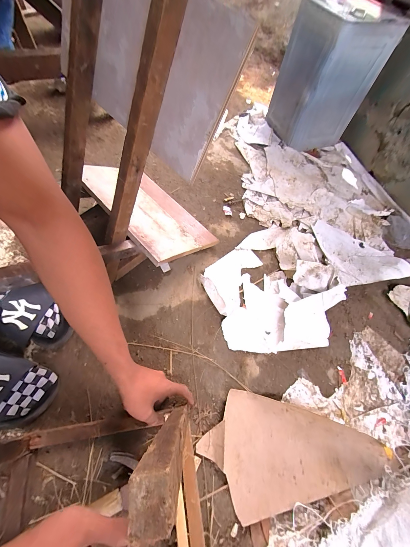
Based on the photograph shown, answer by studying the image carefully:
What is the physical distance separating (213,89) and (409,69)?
2.960ft

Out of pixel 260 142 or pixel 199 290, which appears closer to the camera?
pixel 199 290

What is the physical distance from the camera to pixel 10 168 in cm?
20.2

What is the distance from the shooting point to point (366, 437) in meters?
0.41

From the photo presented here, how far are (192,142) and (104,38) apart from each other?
0.22m

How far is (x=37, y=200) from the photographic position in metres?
0.23

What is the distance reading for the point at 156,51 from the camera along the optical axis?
265 mm

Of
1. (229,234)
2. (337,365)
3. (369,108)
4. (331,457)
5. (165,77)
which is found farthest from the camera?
(369,108)

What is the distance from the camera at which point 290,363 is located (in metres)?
0.49

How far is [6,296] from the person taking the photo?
1.463 ft

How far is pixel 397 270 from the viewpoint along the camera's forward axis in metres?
0.59

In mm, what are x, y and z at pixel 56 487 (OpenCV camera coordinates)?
(-255, 368, 381)

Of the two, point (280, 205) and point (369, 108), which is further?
point (369, 108)

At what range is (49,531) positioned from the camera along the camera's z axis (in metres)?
0.23

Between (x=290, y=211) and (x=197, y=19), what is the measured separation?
0.54 meters

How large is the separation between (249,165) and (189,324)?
2.042 ft

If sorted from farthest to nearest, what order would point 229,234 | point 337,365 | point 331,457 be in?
point 229,234
point 337,365
point 331,457

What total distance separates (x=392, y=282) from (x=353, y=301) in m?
0.13

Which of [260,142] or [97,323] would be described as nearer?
[97,323]

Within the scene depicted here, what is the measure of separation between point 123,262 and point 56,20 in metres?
0.99

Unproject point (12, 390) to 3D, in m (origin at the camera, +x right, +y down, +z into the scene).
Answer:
(-0.349, 0.212, 0.403)

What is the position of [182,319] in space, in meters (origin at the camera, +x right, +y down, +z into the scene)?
(-0.053, 0.109, 0.527)

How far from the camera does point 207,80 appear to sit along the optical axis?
10.29 inches
